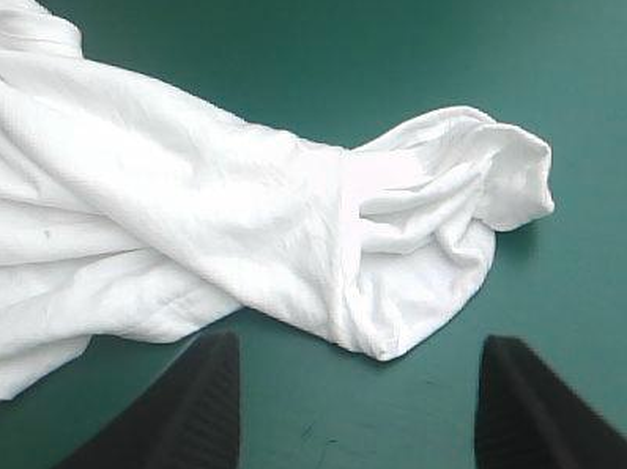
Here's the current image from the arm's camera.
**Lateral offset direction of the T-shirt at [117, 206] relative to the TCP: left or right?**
Left.

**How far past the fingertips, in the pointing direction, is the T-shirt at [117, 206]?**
~0.316 m.

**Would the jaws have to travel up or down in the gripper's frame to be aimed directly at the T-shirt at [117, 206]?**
Down.

